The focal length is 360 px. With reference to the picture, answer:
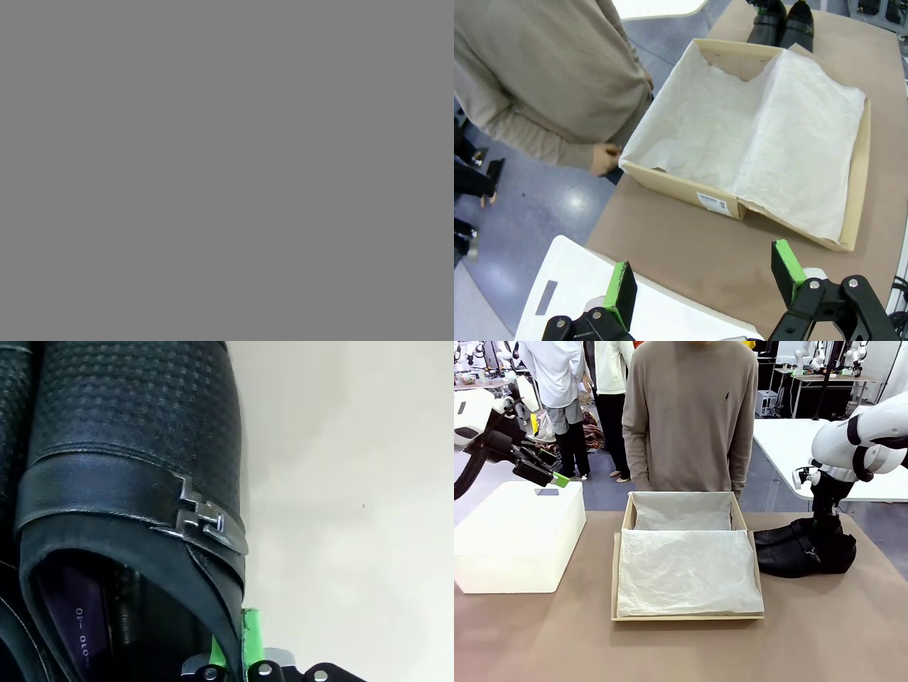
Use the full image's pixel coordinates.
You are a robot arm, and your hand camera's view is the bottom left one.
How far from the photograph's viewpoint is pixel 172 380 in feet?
0.378

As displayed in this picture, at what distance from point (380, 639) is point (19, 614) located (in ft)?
0.678

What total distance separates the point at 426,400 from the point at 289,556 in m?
0.122

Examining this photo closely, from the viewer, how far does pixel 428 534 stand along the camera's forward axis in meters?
0.199

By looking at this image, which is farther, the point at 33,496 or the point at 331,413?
the point at 331,413

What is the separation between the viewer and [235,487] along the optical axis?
12.9cm

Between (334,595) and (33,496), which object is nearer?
(33,496)

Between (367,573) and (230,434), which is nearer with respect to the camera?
(230,434)

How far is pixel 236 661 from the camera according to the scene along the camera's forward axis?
106 millimetres

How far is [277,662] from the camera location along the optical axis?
105 millimetres

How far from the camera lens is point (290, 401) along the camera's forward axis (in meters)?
0.186

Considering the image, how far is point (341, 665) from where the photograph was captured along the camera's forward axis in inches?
8.57

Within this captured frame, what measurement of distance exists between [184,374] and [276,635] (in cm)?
16.2

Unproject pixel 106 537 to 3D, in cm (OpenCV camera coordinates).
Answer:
(-3.2, 0.7, 9.2)

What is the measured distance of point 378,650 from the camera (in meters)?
0.216

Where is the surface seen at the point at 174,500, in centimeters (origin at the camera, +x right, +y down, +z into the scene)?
(-1.5, -0.3, 10.4)

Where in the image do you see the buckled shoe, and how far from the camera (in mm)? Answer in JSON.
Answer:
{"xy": [135, 411], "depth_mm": 107}

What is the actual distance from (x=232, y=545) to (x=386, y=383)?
13.7 centimetres
